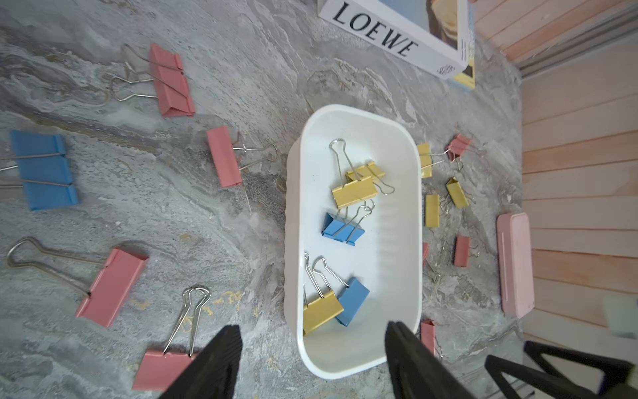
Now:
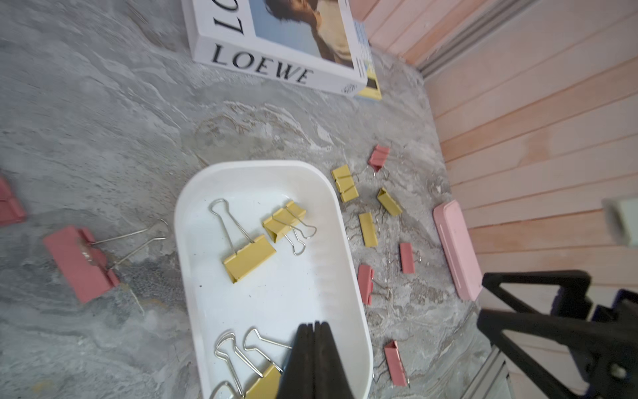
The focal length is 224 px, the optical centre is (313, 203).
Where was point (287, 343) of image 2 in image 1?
[344, 280]
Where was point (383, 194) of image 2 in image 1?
[453, 182]
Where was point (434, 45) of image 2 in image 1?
[547, 42]
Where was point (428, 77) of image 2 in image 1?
[527, 77]
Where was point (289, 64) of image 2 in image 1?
[399, 33]
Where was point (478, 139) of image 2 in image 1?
[571, 156]
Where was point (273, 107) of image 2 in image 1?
[372, 73]
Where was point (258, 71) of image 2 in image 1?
[368, 35]
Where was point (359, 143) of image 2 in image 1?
[440, 128]
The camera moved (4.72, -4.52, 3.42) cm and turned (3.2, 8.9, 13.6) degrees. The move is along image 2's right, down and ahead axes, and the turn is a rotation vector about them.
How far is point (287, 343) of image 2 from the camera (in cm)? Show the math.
In image 1: (344, 280)
Lens distortion: small, but non-square pixels can throw off triangulation
Depth by eye ≈ 25.1 cm
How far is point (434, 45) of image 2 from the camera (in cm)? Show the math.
In image 1: (547, 42)
Lens distortion: small, but non-square pixels can throw off triangulation
Depth by eye ≈ 57.6 cm
